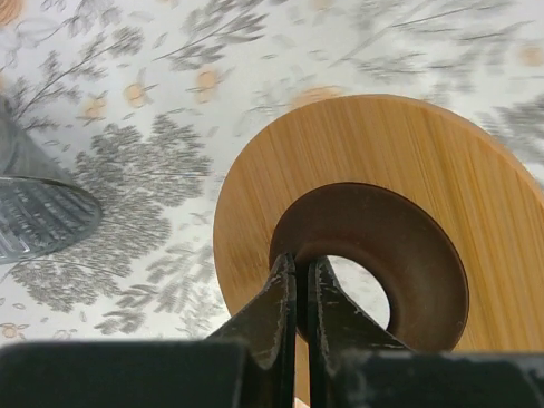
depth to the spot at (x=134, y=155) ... 29.5 cm
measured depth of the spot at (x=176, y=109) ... 29.2 cm
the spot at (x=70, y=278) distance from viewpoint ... 30.3 cm
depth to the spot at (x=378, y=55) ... 28.6 cm
